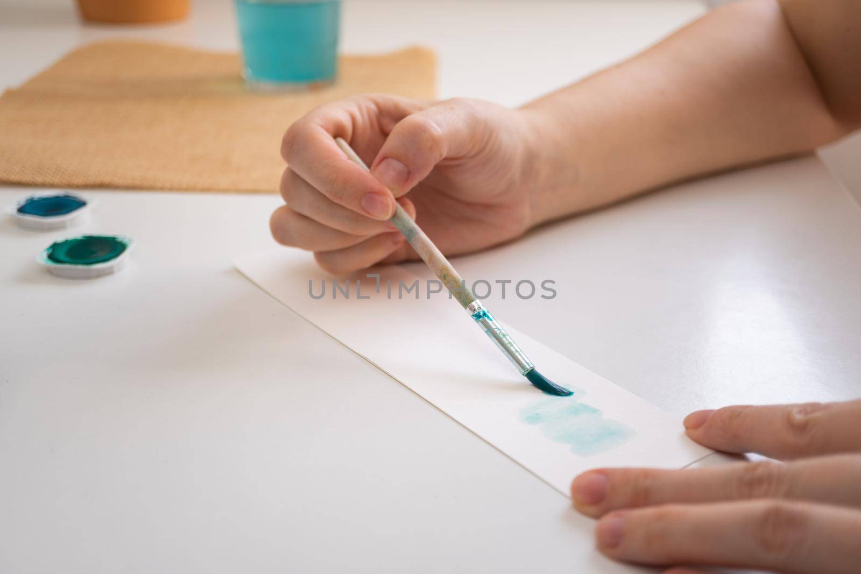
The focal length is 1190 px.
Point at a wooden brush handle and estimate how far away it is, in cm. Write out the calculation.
Pixel: (421, 242)
Edge pixels: (337, 137), (469, 303)
Apparent span = √((469 − 337)² + (303 − 137)²) = 212 px
Actual span ≈ 6.8 cm
Depth = focal length × actual span / apparent span = 1190 × 6.8 / 212 = 38.2 cm
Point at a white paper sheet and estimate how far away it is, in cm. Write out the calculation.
Pixel: (478, 373)
Edge pixels: (237, 259), (691, 462)
Apparent span = √((691 − 237)² + (462 − 259)²) = 497 px
Actual span ≈ 14.9 cm
Depth = focal length × actual span / apparent span = 1190 × 14.9 / 497 = 35.7 cm
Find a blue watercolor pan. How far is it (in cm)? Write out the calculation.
Pixel: (51, 211)
Edge pixels: (7, 212), (91, 207)
Apparent span = √((91 − 7)² + (212 − 207)²) = 84 px
Actual span ≈ 3.2 cm
Depth = focal length × actual span / apparent span = 1190 × 3.2 / 84 = 45.3 cm
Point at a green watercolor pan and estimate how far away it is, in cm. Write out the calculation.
Pixel: (86, 255)
Edge pixels: (38, 262), (131, 248)
Apparent span = √((131 − 38)² + (262 − 248)²) = 94 px
Actual span ≈ 3.3 cm
Depth = focal length × actual span / apparent span = 1190 × 3.3 / 94 = 41.8 cm
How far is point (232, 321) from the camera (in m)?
0.383
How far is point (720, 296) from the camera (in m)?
0.396
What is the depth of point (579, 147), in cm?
45.8
